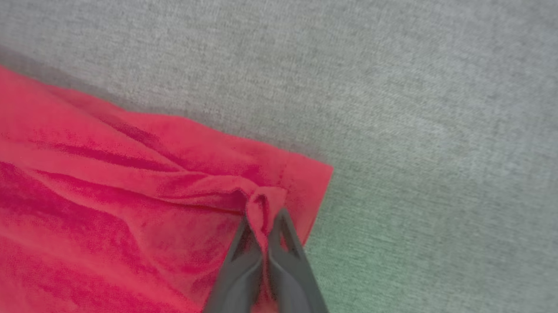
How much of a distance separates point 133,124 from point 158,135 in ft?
0.041

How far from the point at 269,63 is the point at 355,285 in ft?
0.347

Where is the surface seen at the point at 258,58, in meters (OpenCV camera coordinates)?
(-0.009, -0.044, 0.131)

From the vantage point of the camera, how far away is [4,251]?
12.2 cm

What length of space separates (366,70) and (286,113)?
40 mm

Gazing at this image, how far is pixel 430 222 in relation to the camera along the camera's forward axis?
0.422 ft

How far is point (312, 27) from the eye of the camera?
13.3cm

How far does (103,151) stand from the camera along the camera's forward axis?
11.6 cm

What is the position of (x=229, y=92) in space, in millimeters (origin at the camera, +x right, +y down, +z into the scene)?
(-22, -29, 129)

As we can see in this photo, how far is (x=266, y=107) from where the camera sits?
129mm

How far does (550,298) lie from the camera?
0.427 ft

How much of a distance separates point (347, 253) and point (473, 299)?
5.9 cm

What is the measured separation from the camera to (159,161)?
0.116 m

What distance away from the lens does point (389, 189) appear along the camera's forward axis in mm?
129

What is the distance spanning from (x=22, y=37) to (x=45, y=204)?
8.4 centimetres

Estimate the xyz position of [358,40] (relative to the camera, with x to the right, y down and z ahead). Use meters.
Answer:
(0.035, -0.052, 0.133)

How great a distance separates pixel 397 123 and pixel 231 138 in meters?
0.073

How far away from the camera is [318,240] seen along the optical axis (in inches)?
5.02
